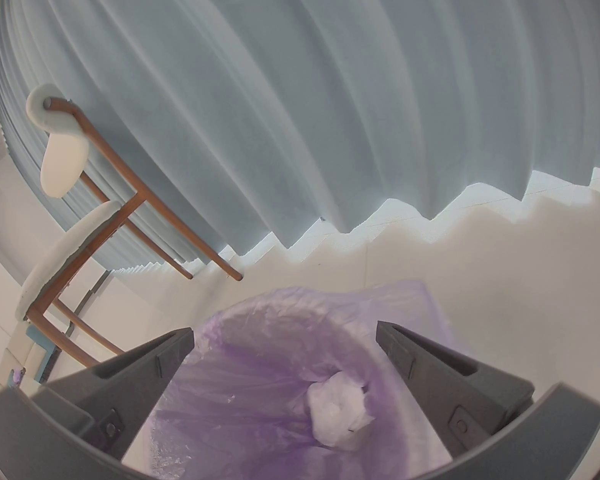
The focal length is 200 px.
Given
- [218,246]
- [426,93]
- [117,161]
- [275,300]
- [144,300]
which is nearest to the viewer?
[275,300]

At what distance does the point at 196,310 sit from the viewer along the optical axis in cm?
62.4

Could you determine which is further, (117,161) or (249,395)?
(117,161)

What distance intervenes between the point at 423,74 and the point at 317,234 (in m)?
0.461

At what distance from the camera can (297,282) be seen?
498 mm

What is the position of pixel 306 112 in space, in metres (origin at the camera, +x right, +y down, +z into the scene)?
(0.013, -0.223, 0.310)

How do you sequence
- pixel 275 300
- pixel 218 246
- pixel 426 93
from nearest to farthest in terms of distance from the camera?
1. pixel 275 300
2. pixel 426 93
3. pixel 218 246

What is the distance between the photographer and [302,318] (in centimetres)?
14.0

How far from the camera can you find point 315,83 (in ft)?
0.964

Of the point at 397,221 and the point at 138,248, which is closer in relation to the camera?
the point at 397,221

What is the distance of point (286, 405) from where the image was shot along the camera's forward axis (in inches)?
8.31

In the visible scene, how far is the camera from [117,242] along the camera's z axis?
3.814 ft

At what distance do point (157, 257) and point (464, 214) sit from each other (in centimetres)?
146.1

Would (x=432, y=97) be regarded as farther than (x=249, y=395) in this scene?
Yes

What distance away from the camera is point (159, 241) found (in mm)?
773

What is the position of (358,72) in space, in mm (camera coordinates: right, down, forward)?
(110, -300, 285)

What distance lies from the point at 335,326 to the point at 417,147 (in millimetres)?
319

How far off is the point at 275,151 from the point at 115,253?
2.005m

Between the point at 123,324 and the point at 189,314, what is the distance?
2.445ft

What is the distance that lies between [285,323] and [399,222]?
1.375ft

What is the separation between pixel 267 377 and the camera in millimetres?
199

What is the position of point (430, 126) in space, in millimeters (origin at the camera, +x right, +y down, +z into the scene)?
(215, -181, 260)

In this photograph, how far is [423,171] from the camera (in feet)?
1.016
